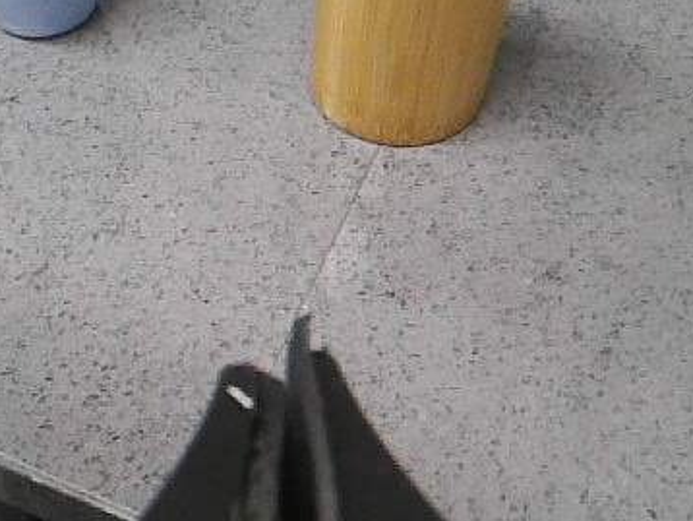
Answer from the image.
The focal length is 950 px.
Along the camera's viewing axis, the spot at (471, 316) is 0.368m out.
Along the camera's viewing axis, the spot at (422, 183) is 0.408m out.
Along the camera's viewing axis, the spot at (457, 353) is 0.358m out.
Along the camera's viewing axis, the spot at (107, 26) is 0.459m out.
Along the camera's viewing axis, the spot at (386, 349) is 0.357m out.
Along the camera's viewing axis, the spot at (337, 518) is 0.081m out.
